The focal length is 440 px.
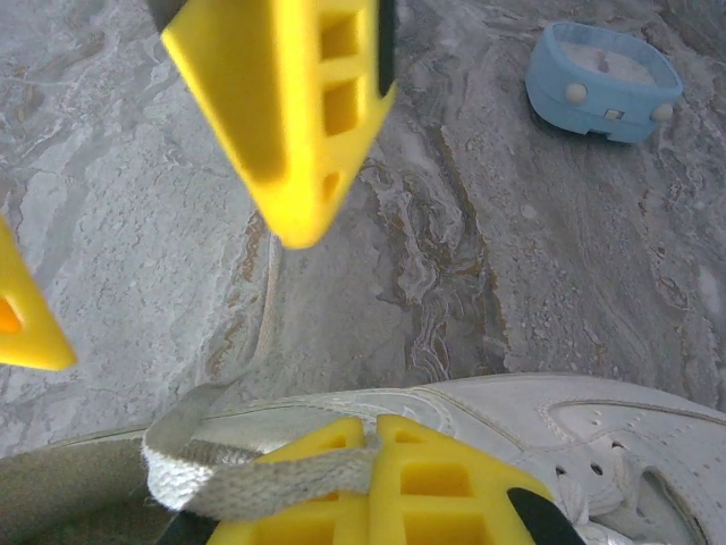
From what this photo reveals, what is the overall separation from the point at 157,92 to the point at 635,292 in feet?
1.061

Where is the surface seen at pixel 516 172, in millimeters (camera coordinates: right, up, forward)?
(101, 67, 293)

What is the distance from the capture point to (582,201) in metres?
0.286

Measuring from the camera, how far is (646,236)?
0.277 m

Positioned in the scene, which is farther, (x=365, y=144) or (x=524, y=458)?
(x=524, y=458)

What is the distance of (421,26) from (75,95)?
0.874 feet

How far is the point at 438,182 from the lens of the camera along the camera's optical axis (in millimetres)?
279

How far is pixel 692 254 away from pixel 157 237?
1.041ft

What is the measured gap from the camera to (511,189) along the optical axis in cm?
28.4

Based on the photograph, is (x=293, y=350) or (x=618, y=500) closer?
(x=618, y=500)

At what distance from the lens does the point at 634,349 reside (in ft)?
0.767

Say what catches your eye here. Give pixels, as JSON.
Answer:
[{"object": "flat white lace", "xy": [244, 483]}]

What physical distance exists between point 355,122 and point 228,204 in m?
0.175

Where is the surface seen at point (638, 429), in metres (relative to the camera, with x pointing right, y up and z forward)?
(0.092, -0.052, 0.147)

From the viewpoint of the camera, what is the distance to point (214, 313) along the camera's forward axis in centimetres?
21.5

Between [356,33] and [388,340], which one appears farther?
[388,340]

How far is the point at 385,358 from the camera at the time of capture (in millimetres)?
214

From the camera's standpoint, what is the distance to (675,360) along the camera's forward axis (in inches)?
9.18
